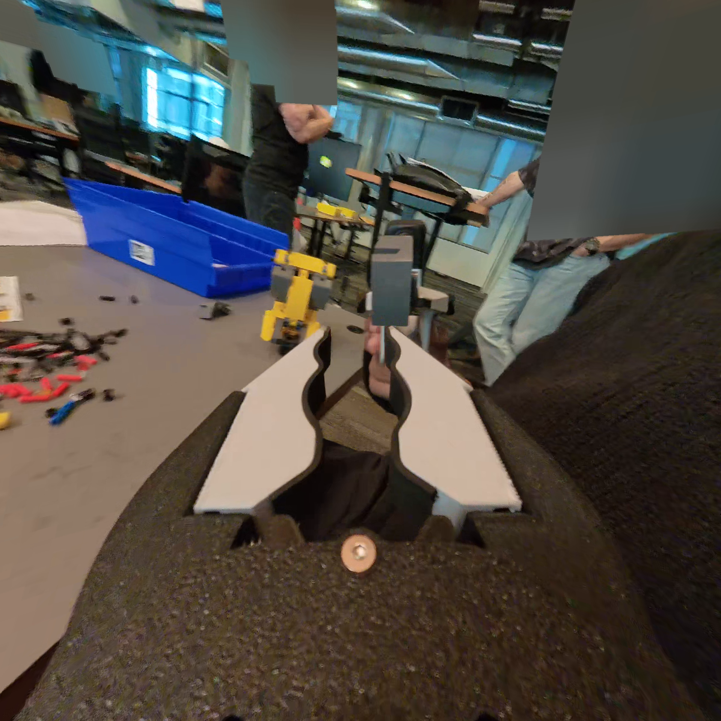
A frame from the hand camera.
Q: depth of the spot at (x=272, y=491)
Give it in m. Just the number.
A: 0.065
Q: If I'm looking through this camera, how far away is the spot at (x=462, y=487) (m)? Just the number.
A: 0.067
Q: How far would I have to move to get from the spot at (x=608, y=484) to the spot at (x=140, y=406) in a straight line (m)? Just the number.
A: 0.316
